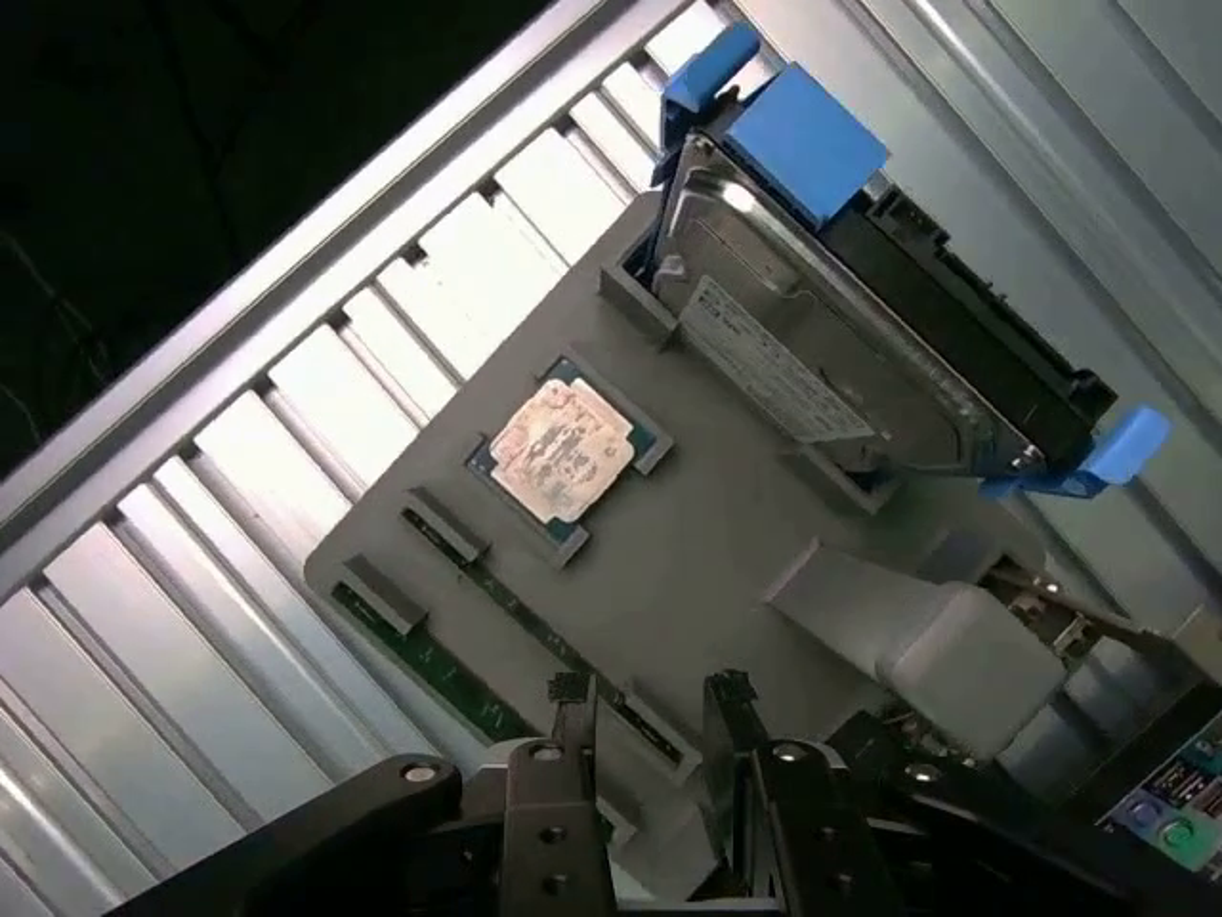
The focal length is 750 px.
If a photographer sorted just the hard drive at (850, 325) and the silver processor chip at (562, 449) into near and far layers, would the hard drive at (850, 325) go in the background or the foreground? the foreground
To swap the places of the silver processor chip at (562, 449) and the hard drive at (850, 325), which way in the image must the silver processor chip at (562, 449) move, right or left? right
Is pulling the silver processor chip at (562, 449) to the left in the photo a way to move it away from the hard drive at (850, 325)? yes
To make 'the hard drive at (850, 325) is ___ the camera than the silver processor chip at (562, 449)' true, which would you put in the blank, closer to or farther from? closer to
